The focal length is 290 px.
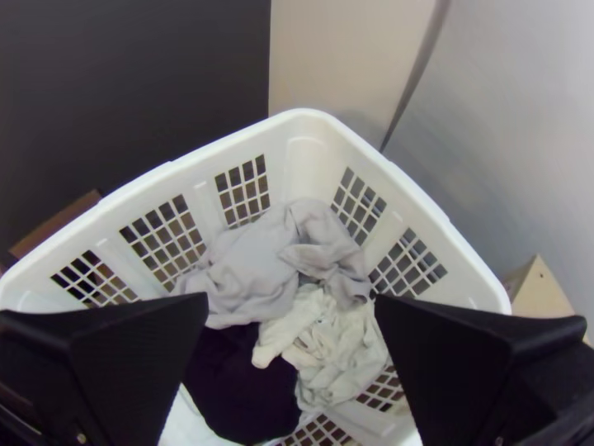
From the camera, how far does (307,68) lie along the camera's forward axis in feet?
2.55

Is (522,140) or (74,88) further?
(74,88)

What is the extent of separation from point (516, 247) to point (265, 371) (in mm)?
525

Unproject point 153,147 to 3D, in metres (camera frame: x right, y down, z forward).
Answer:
(-0.516, -0.276, 0.912)

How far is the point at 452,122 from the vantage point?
47.8cm

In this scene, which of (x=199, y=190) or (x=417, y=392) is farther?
(x=199, y=190)

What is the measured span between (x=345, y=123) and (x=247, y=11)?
1.556ft

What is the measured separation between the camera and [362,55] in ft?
1.91

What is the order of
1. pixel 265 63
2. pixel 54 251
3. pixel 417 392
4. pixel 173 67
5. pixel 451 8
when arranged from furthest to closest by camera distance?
pixel 265 63 → pixel 173 67 → pixel 451 8 → pixel 54 251 → pixel 417 392

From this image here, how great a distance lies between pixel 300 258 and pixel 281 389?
18.8cm

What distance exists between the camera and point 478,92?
396 millimetres

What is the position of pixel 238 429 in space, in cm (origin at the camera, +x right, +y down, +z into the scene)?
(-7.7, 28.0, 30.6)

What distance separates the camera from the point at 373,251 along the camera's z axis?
0.42 metres

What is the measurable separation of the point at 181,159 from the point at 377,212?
10.39 inches

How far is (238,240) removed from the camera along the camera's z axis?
1.342ft

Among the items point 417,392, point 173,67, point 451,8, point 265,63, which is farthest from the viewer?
point 265,63

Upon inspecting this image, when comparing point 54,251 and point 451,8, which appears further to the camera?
point 451,8

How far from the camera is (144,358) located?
6.1 cm

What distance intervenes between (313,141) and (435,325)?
36.1 centimetres

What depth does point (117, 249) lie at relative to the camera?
32.0 cm

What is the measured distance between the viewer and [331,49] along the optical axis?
2.145ft

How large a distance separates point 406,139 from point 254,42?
0.60m

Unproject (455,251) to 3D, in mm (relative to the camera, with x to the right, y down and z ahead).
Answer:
(186, 32, 296)
